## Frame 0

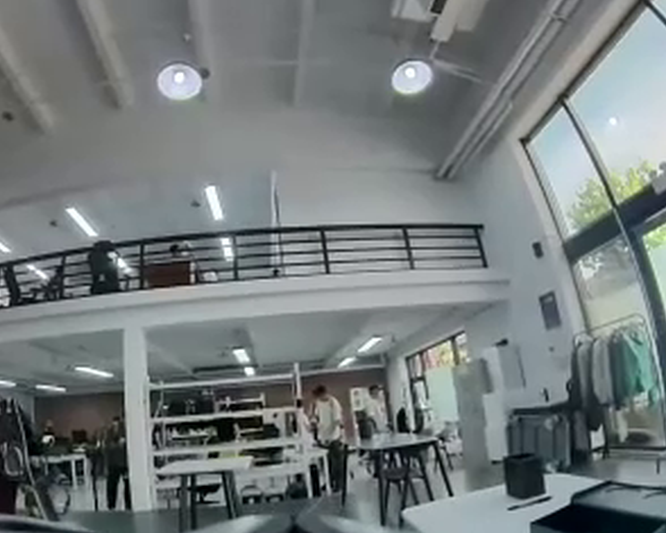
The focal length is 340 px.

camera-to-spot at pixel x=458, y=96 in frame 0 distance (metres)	5.82
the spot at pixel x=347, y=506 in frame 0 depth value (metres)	3.09
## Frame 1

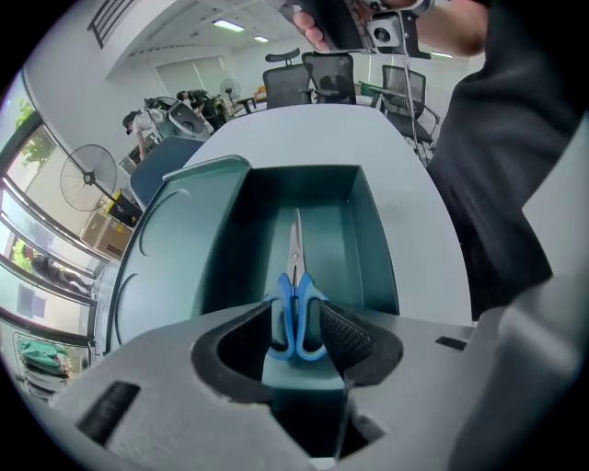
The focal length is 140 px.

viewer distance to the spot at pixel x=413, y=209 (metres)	0.16
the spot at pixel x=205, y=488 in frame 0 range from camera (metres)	4.00
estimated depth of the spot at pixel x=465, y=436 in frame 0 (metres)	5.11
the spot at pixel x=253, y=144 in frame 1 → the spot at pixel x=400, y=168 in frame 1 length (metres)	0.33
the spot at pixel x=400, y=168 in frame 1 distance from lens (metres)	0.20
